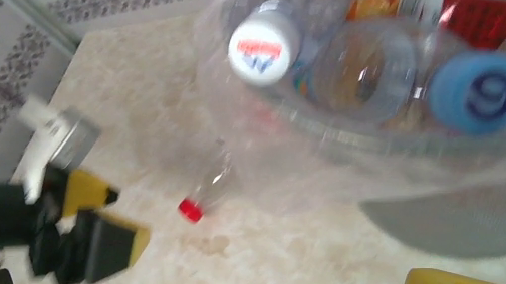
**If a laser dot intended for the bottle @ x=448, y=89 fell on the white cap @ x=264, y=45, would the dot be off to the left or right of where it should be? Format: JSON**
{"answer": "left"}

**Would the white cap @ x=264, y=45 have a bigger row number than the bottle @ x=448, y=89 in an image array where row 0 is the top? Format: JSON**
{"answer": "no"}

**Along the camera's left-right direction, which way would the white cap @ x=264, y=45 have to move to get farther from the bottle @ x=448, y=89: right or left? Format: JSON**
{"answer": "left"}

